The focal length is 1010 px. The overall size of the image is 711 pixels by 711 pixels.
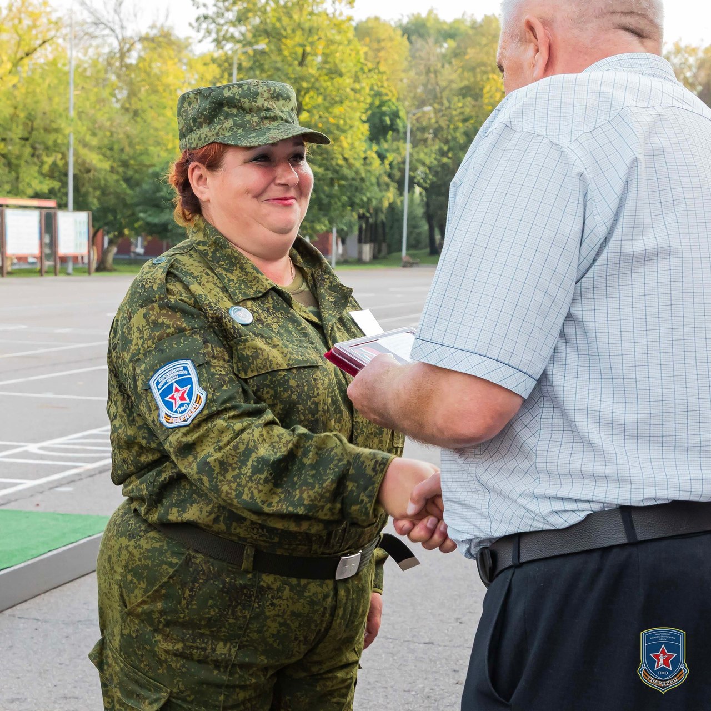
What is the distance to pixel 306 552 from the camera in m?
2.28

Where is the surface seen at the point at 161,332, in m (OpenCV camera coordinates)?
(-0.41, -0.05, 2.13)

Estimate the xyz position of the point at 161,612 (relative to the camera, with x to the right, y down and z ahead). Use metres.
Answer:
(-0.43, 0.57, 2.24)

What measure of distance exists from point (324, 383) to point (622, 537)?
35.0 inches

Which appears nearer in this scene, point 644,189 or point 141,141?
point 644,189

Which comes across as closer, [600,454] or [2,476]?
[600,454]

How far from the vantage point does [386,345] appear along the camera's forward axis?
7.02ft

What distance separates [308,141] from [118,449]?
0.92 metres

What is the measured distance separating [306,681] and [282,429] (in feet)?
2.35

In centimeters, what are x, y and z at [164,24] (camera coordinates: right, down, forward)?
(-951, -1647, 5034)

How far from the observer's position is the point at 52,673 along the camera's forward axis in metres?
4.15

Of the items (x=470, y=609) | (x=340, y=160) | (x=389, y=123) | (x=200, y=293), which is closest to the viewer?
(x=200, y=293)

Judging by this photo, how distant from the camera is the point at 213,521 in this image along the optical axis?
2.16 metres

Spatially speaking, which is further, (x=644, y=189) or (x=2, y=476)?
(x=2, y=476)

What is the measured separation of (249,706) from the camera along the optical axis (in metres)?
2.30

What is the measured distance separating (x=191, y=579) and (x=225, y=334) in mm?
541

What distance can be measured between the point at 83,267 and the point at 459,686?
46284 mm

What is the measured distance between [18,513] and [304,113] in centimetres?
3928

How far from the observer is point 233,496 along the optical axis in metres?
2.02

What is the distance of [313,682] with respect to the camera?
2436 mm

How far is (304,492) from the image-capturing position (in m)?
2.02

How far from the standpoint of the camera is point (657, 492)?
5.31ft

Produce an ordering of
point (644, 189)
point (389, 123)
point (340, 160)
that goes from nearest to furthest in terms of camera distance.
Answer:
point (644, 189) → point (340, 160) → point (389, 123)
